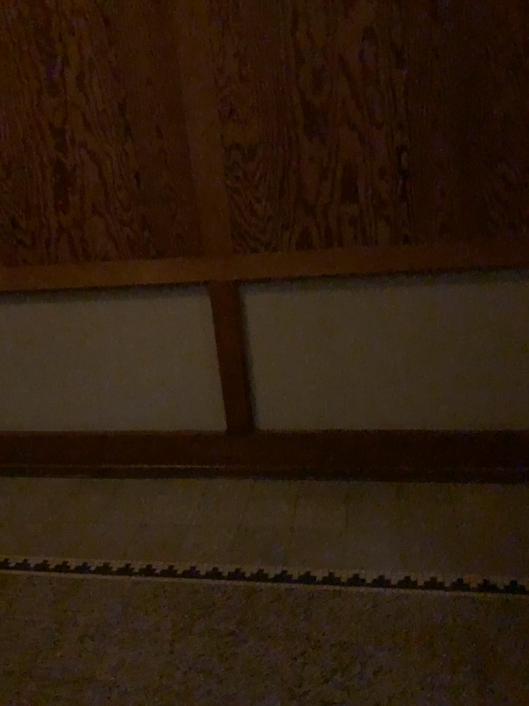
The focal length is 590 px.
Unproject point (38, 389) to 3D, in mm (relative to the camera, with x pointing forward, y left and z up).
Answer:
(2631, 1007, -195)

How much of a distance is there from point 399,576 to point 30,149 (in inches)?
79.4

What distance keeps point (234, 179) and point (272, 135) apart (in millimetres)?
206

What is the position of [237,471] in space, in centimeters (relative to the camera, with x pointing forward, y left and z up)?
(255, 11, -55)

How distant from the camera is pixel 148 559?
2.10m

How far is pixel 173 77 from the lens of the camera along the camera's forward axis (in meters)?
2.03

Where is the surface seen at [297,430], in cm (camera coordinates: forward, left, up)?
(247, -14, -36)

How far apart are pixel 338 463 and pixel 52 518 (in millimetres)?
1195

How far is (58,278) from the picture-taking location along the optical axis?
2.40 m

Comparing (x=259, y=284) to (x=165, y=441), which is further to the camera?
(x=165, y=441)

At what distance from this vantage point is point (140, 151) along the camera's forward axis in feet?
7.02

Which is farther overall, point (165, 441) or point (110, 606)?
point (165, 441)

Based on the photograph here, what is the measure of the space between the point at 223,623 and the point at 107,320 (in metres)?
1.27

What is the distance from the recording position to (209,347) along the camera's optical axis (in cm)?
241

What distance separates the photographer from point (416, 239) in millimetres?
2092

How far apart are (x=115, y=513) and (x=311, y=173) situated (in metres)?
1.53

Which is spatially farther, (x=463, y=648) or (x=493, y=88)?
(x=493, y=88)

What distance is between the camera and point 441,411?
233 cm

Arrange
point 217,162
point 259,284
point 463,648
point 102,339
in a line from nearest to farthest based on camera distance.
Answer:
point 463,648, point 217,162, point 259,284, point 102,339

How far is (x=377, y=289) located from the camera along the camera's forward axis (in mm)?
2209

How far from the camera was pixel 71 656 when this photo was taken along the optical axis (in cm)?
174

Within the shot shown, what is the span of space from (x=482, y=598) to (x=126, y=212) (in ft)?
5.91

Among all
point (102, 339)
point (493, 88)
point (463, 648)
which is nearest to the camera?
point (463, 648)
